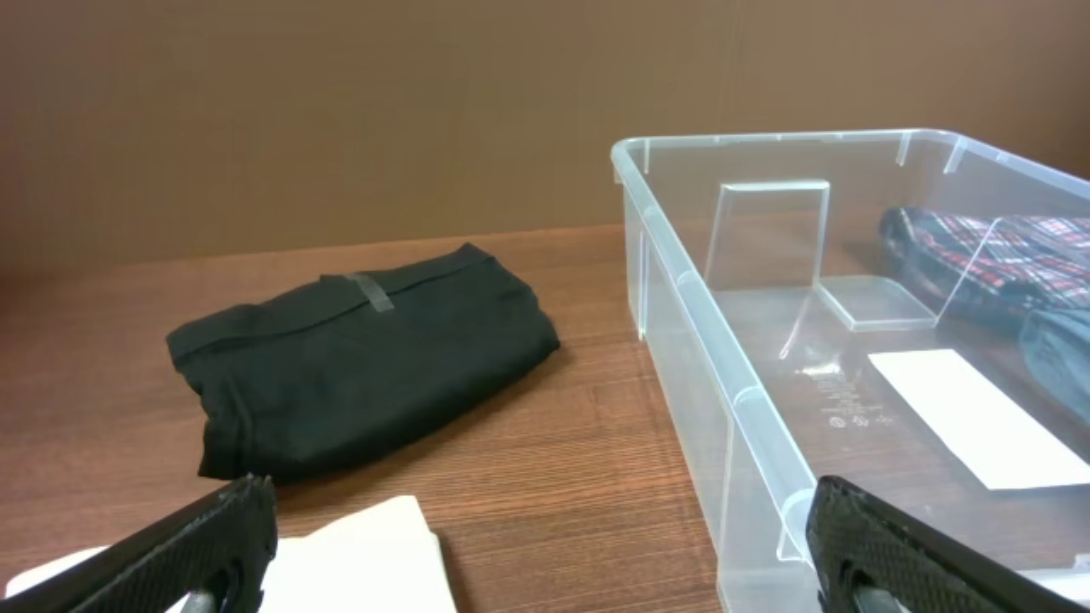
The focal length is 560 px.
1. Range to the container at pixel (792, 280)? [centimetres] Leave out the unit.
49.5
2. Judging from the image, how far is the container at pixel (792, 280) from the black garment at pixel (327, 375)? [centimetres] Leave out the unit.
39.3
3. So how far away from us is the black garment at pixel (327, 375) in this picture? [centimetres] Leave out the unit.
34.3
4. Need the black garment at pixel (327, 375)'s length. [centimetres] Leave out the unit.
22.1
